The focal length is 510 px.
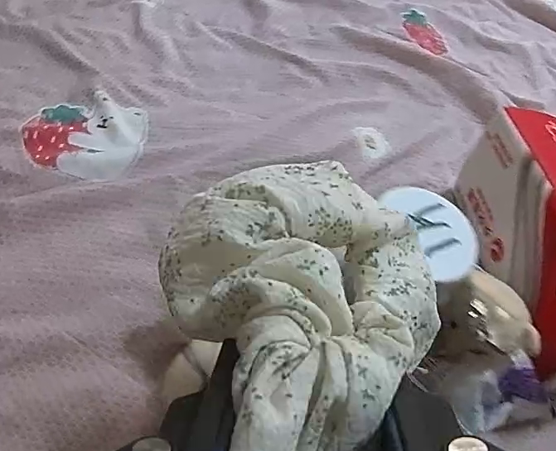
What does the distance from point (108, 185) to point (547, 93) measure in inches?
18.87

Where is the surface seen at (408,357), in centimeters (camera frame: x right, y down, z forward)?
(2.8, 2.8, 10.3)

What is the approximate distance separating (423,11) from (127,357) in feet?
1.74

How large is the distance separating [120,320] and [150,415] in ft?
0.17

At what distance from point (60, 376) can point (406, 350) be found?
18.6 centimetres

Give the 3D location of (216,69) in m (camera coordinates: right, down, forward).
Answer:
(-0.054, -0.133, 0.420)

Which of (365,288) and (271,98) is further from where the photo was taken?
(271,98)

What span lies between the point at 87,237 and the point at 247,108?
172 mm

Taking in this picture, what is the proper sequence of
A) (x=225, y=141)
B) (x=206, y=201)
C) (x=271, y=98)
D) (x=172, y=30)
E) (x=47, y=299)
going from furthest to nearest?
(x=172, y=30) > (x=271, y=98) > (x=225, y=141) > (x=47, y=299) > (x=206, y=201)

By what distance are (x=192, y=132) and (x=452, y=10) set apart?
1.434ft

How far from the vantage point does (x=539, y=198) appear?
0.28 meters

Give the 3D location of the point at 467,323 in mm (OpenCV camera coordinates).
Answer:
(85, 45, 216)

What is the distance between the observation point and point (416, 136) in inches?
16.19

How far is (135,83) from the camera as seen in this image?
1.253 ft

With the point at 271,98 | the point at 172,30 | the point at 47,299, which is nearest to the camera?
the point at 47,299

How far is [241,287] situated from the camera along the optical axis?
110mm

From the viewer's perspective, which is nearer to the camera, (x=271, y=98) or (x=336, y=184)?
(x=336, y=184)

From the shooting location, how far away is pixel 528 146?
11.58 inches

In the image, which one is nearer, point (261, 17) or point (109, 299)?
point (109, 299)

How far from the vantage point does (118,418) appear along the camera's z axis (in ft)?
0.72

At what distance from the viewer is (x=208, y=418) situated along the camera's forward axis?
0.09 meters

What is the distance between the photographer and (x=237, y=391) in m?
0.09

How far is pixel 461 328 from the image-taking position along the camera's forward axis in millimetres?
222
